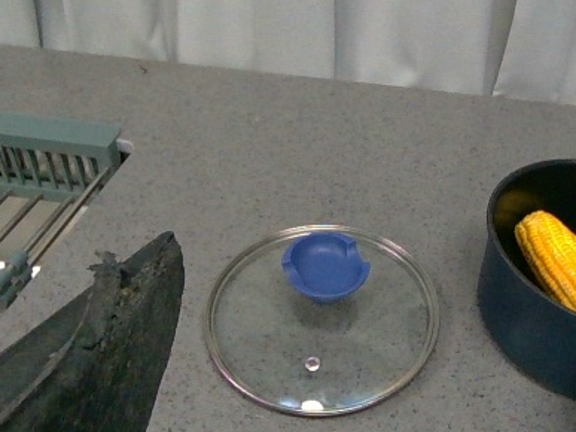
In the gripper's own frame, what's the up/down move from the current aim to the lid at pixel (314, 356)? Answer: Down 0.259 m
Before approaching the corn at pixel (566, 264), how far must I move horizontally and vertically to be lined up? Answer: Right 0.126 m, then down 0.211 m
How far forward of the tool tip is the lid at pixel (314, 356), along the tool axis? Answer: Around 0.200 m
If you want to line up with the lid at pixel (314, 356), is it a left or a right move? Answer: Left
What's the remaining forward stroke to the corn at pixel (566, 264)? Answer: Around 0.238 m
